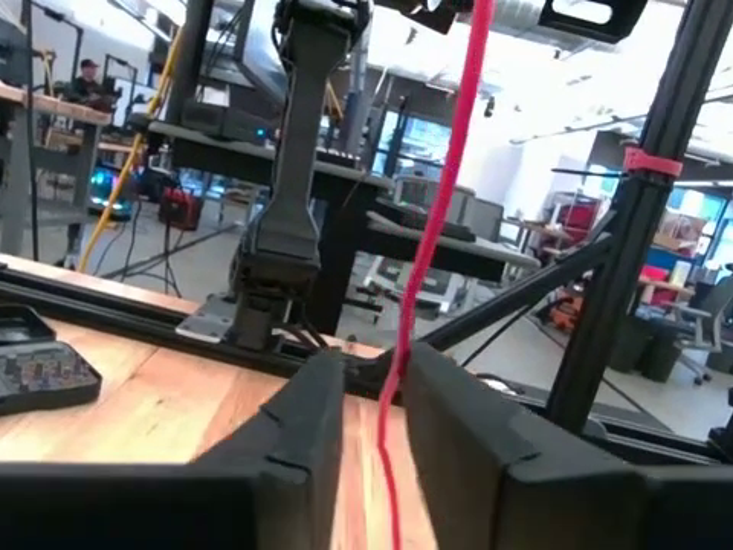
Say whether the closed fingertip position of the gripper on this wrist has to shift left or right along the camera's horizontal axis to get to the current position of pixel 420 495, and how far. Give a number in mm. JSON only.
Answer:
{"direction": "right", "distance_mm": 41}

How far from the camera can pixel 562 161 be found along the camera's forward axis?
5.176m

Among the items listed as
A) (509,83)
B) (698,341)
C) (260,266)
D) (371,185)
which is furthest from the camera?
(509,83)

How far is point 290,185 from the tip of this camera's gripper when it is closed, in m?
0.442

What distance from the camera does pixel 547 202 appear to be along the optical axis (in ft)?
16.971

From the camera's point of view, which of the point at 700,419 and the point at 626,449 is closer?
the point at 626,449

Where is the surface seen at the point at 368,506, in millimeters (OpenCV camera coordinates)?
(1, 176, 374)

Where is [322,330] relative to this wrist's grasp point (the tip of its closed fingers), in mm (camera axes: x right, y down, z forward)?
(-94, 94, 905)

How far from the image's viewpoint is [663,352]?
424.7cm

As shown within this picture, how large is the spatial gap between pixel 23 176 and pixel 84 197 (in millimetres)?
578

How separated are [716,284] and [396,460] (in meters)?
5.220

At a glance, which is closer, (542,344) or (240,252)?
(240,252)

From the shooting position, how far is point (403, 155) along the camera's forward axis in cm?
482.9

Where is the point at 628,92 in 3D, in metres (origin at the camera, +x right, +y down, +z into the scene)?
(2.505, -1.754, 4.911)

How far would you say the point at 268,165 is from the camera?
91.7 cm

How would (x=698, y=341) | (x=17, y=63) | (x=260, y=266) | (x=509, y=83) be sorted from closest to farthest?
1. (x=260, y=266)
2. (x=17, y=63)
3. (x=698, y=341)
4. (x=509, y=83)

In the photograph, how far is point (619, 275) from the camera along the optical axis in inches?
21.47

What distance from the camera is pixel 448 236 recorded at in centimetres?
101.7

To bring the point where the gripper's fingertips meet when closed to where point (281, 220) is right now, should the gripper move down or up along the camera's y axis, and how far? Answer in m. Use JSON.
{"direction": "up", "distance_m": 0.078}

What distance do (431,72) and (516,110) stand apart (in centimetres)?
101.1

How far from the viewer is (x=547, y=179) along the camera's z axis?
17.037ft

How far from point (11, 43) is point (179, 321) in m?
3.973

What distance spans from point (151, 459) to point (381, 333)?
3.121 m

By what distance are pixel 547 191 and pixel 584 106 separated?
88.4cm

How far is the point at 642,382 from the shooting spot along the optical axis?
4168 mm

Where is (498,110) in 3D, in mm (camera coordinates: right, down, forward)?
(1328, -1665, 5121)
